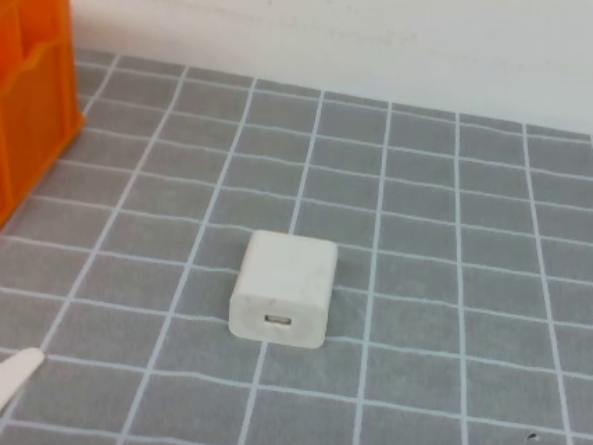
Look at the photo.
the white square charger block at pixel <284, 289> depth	0.390 m
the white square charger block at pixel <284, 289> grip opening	0.045 m
